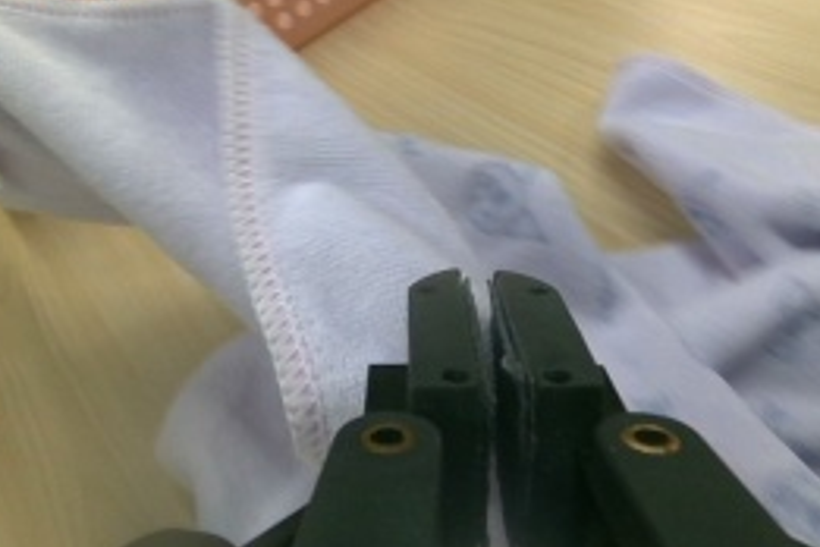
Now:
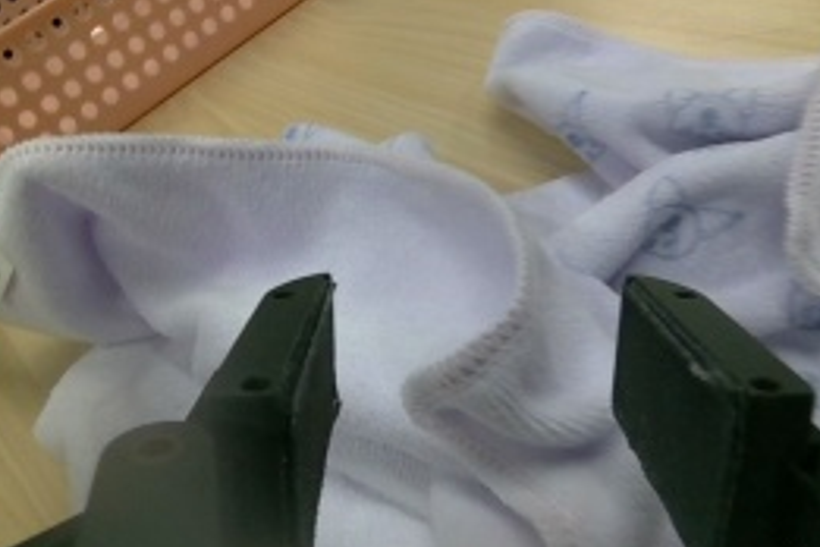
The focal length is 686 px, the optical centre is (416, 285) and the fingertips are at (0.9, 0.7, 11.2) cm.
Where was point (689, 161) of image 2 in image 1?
out of view
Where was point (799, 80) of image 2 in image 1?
out of view
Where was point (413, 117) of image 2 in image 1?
[514, 143]
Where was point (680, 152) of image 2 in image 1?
[807, 251]
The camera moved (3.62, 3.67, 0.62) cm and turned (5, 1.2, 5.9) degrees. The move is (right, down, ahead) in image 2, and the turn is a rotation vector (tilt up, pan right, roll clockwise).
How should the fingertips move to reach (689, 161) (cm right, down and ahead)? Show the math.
Same point in image 1: out of view, so can't triangulate
Depth by eye: about 19.7 cm
Right of the camera = (x - centre x) * depth / focal length = (689 - 416) * 19.7 / 686 = 7.8 cm
Down from the camera = (y - centre y) * depth / focal length = (161 - 285) * 19.7 / 686 = -3.6 cm
Offset = (right, down, depth) - fingertips = (7.8, -3.6, 19.7) - (0.9, 0.7, 11.2) = (6.9, -4.3, 8.5) cm
Between the fingers? no
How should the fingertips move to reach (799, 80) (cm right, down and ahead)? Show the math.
Same point in image 1: out of view, so can't triangulate
Depth by eye: about 19.9 cm
Right of the camera = (x - centre x) * depth / focal length = (799 - 416) * 19.9 / 686 = 11.1 cm
Down from the camera = (y - centre y) * depth / focal length = (80 - 285) * 19.9 / 686 = -5.9 cm
Offset = (right, down, depth) - fingertips = (11.1, -5.9, 19.9) - (0.9, 0.7, 11.2) = (10.2, -6.6, 8.7) cm
Between the fingers? no
